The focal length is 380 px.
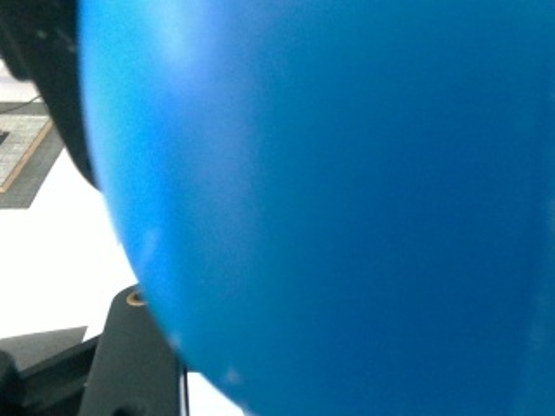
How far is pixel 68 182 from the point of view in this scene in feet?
3.970

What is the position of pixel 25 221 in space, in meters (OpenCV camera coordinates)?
(-0.708, 0.037, 1.098)

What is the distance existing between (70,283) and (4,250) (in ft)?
0.793

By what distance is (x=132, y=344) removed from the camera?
0.270 ft

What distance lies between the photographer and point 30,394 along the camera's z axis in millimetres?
81

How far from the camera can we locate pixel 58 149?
1.325m

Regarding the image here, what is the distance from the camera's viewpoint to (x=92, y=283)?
93.8cm

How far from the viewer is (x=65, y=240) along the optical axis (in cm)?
104.2

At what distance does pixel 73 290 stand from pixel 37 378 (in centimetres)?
96.4

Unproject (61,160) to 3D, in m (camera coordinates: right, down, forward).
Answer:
(-0.712, -0.158, 1.285)

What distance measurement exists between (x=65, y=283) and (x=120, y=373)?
1010 mm

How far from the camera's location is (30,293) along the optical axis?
932mm

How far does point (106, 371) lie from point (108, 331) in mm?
13

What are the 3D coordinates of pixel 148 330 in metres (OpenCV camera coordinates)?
(-0.029, 0.028, 0.087)

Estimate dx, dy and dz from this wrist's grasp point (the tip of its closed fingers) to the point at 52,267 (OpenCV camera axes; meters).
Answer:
(-0.580, 0.145, 0.869)

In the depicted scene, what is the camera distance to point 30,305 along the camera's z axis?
2.986 ft

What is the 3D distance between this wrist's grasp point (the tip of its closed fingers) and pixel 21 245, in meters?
1.164

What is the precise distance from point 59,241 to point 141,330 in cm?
110.0

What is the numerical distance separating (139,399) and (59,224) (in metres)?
1.169

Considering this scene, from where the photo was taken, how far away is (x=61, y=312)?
892mm
